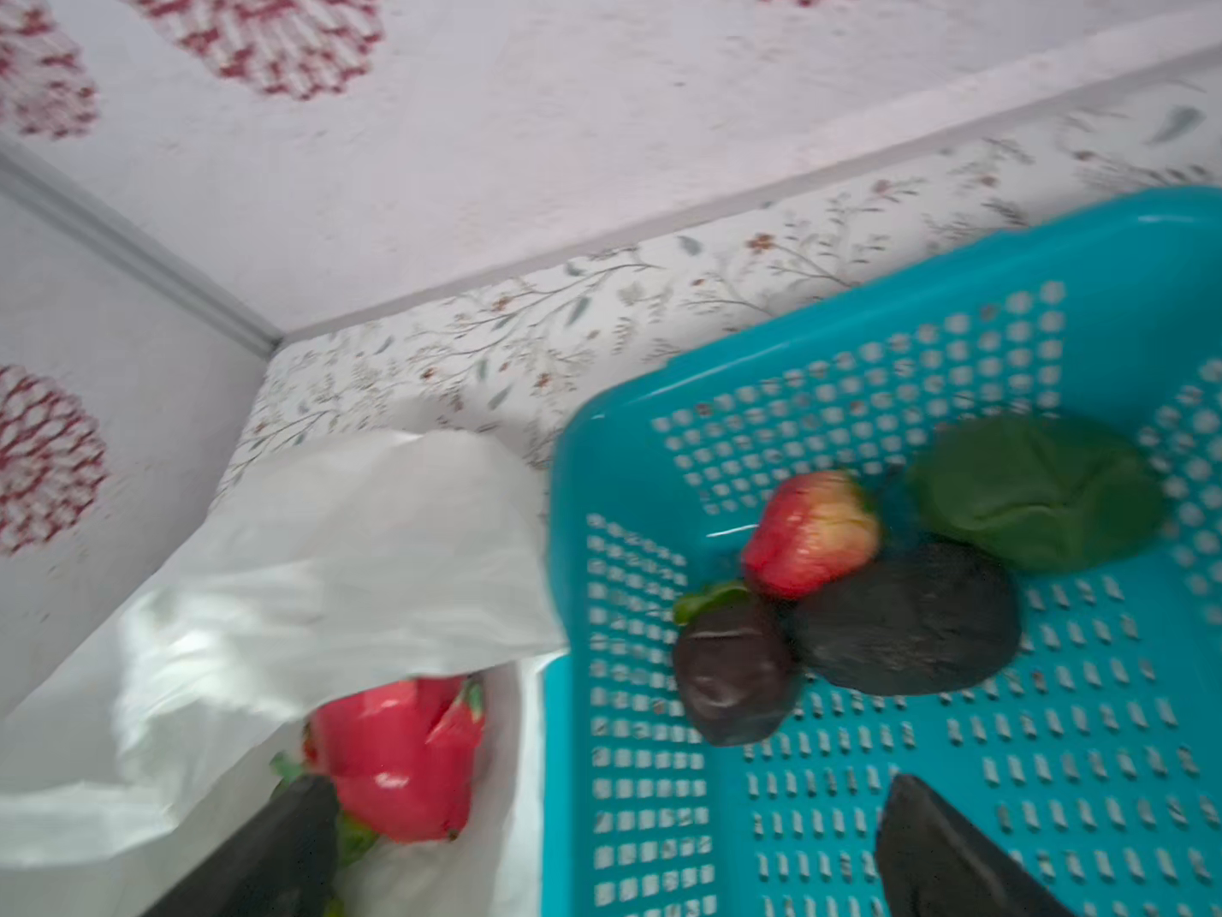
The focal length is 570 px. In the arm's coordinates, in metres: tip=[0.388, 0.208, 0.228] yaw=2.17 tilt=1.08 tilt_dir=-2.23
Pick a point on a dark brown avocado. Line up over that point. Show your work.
Dark brown avocado: pixel (906, 629)
Where the gripper would land: (841, 826)
Offset right in the image ≈ 0.046 m
Offset up in the image ≈ 0.062 m
Image right, in the arm's axes = (cos(yaw), sin(yaw)) = (cos(2.17), sin(2.17)) = (-0.564, 0.826)
Image up, in the arm's axes = (-sin(yaw), cos(yaw)) = (-0.826, -0.564)
Move = offset right · image right + offset up · image up = 0.046 · (-0.564, 0.826) + 0.062 · (-0.826, -0.564) = (-0.077, 0.003) m
New position = tip + move = (0.388, 0.208) + (-0.077, 0.003) = (0.311, 0.211) m
Distance to move = √((-0.077)² + 0.003²) = 0.077 m
Already lined up (within 0.02 m)? 0.077 ≥ 0.02, so no
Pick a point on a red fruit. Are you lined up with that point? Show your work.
Red fruit: pixel (808, 531)
Where the gripper would land: (841, 826)
Offset right in the image ≈ 0.016 m, ignoring height (the point only appears left of the landing spot because of the viewpoint)
Offset up in the image ≈ 0.108 m
Image right, in the arm's axes = (cos(yaw), sin(yaw)) = (cos(2.17), sin(2.17)) = (-0.564, 0.826)
Image up, in the arm's axes = (-sin(yaw), cos(yaw)) = (-0.826, -0.564)
Move = offset right · image right + offset up · image up = 0.016 · (-0.564, 0.826) + 0.108 · (-0.826, -0.564) = (-0.098, -0.048) m
New position = tip + move = (0.388, 0.208) + (-0.098, -0.048) = (0.290, 0.160) m
Distance to move = √((-0.098)² + (-0.048)²) = 0.109 m
Lined up (within 0.02 m)? 0.109 ≥ 0.02, so no
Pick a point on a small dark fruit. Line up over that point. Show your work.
Small dark fruit: pixel (731, 676)
Where the gripper would land: (841, 826)
Offset right in the image ≈ -0.025 m
Offset up in the image ≈ 0.052 m
Image right, in the arm's axes = (cos(yaw), sin(yaw)) = (cos(2.17), sin(2.17)) = (-0.564, 0.826)
Image up, in the arm's axes = (-sin(yaw), cos(yaw)) = (-0.826, -0.564)
Move = offset right · image right + offset up · image up = -0.025 · (-0.564, 0.826) + 0.052 · (-0.826, -0.564) = (-0.029, -0.050) m
New position = tip + move = (0.388, 0.208) + (-0.029, -0.050) = (0.359, 0.158) m
Distance to move = √((-0.029)² + (-0.050)²) = 0.058 m
Already lined up (within 0.02 m)? 0.058 ≥ 0.02, so no
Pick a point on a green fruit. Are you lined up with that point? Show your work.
Green fruit: pixel (1035, 492)
Where the gripper would land: (841, 826)
Offset right in the image ≈ 0.100 m
Offset up in the image ≈ 0.100 m
Image right, in the arm's axes = (cos(yaw), sin(yaw)) = (cos(2.17), sin(2.17)) = (-0.564, 0.826)
Image up, in the arm's axes = (-sin(yaw), cos(yaw)) = (-0.826, -0.564)
Move = offset right · image right + offset up · image up = 0.100 · (-0.564, 0.826) + 0.100 · (-0.826, -0.564) = (-0.139, 0.026) m
New position = tip + move = (0.388, 0.208) + (-0.139, 0.026) = (0.249, 0.234) m
Distance to move = √((-0.139)² + 0.026²) = 0.141 m
Lined up (within 0.02 m)? 0.141 ≥ 0.02, so no
